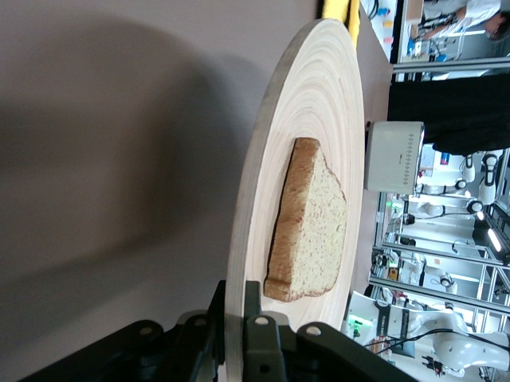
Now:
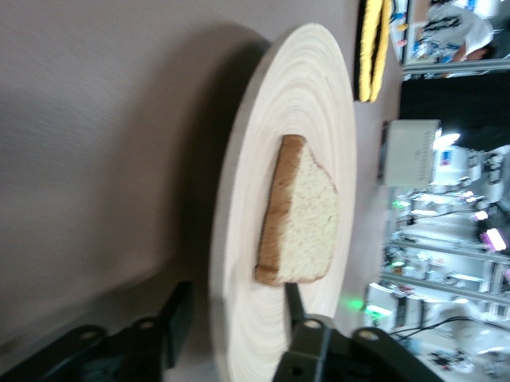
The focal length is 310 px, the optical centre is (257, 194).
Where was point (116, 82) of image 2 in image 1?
out of view
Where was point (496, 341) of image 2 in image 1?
[479, 354]
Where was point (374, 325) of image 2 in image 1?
[355, 334]
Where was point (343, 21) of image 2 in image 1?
[291, 15]
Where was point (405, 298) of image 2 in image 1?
[389, 307]
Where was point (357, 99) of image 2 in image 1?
hidden
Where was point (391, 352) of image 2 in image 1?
on the gripper
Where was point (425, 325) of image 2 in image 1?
[407, 336]
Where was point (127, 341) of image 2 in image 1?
on the gripper
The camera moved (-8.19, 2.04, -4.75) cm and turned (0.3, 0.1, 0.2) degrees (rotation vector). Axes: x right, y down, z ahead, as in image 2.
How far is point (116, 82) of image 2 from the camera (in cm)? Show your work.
Same point in image 1: out of view, so can't triangulate
Estimated depth ~ 12.4 cm
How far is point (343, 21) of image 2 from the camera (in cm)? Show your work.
Same point in image 1: (291, 15)
Lens distortion: small
Without the rotation = (291, 15) rotated by (-0.3, -0.1, -0.2) degrees = (290, 17)
Shift in x = 290 - 343 = -53 px
Pixels from centre = 290 - 257 = 33 px
Depth = (focal length * move right - pixels from centre * move ahead) / shift = (310 * (-8.19) - 33 * (-4.75)) / (-53) = (-2538.9 - (-156.75)) / (-53) = -2382.15 / (-53) = 44.9 cm
